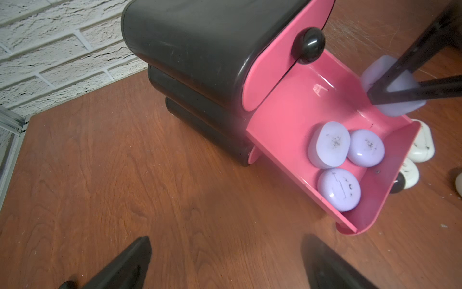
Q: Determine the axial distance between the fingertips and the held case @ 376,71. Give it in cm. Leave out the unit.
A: 14
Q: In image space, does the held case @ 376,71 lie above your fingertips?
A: yes
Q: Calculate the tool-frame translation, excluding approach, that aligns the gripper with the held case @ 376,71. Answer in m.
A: 0.17 to the right; 0.08 up
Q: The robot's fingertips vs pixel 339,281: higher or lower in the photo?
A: higher
